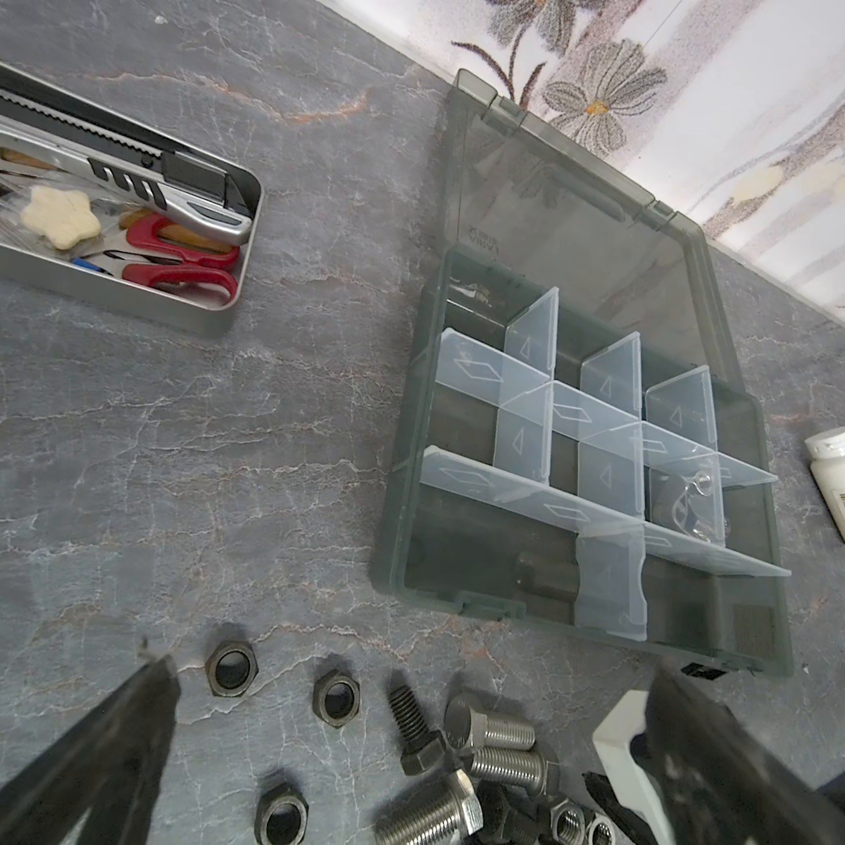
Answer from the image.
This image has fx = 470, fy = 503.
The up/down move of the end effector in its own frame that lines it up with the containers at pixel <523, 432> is 49 mm down.
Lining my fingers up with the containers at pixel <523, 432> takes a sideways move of 72 mm to the right.
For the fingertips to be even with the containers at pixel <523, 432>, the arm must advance 190 mm.
